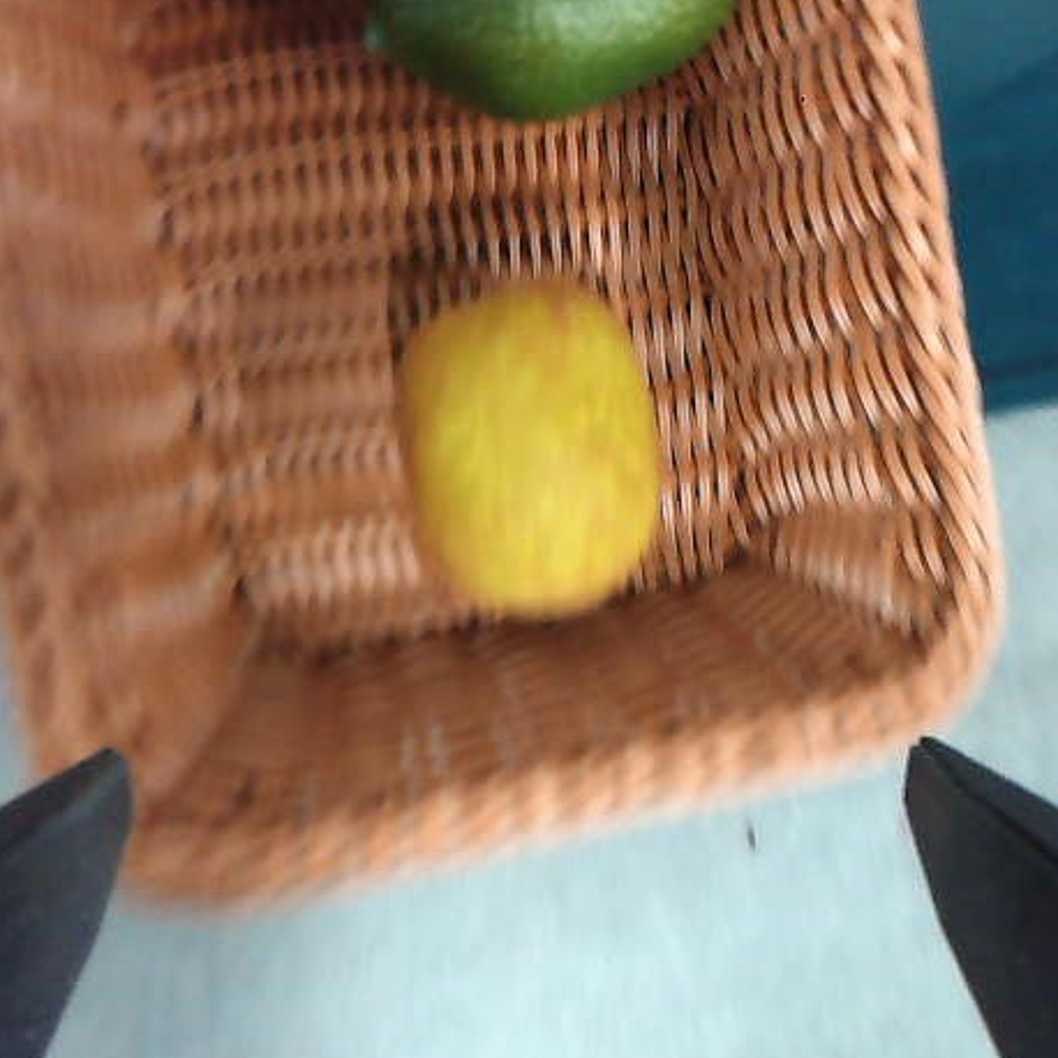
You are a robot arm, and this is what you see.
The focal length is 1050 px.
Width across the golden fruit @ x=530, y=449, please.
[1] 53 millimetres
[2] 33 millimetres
1
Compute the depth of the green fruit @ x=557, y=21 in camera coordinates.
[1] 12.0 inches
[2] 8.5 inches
2
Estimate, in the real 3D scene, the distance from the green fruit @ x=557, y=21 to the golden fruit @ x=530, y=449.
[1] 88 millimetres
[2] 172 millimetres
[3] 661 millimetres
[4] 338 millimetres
1
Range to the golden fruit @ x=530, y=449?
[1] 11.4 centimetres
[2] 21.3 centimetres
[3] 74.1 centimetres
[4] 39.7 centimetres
2
